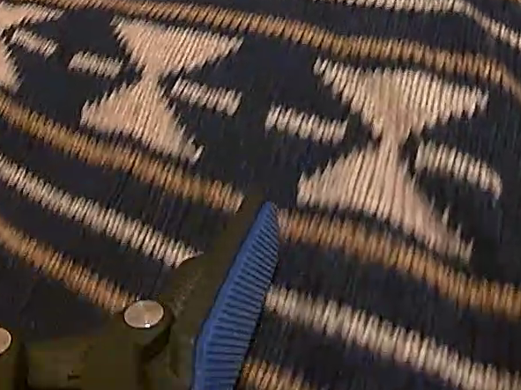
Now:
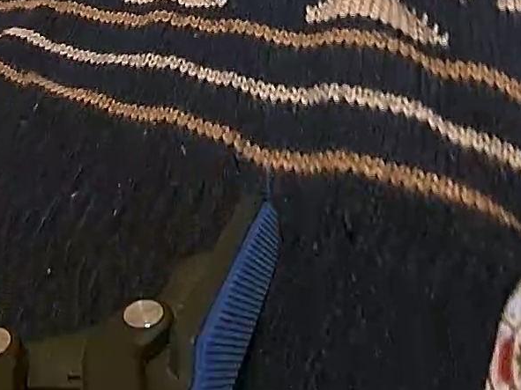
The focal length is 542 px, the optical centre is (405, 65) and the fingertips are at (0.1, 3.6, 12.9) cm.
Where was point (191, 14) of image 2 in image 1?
[159, 161]
